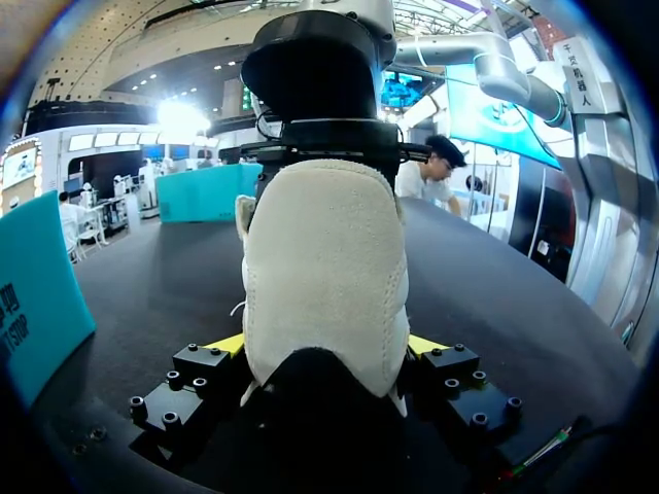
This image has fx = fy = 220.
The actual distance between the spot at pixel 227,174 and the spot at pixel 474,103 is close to 1.585 meters.
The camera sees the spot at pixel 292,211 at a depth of 0.075 meters.
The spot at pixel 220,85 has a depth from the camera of 4.447 meters.
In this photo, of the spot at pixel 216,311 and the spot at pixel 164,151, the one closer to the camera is the spot at pixel 216,311.
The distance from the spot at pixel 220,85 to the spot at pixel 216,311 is 7.226 meters.
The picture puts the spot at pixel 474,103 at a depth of 0.973 meters.
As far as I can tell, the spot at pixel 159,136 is 3.987 meters from the camera.
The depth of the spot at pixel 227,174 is 0.450 meters.
